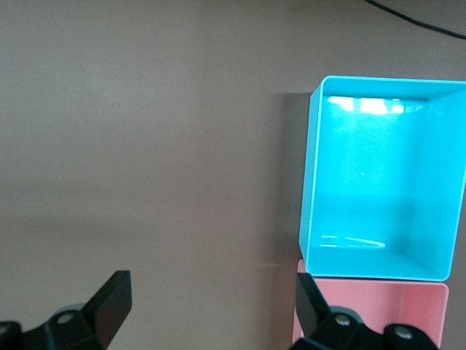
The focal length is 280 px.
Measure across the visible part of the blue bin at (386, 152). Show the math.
True span ≈ 31.7 cm
Edges: (379, 278), (388, 79)
Span in pixels = √((388 - 379)² + (278 - 79)²) = 199 px
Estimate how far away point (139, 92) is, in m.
0.524
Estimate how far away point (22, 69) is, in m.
0.521
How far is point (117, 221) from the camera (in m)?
0.559
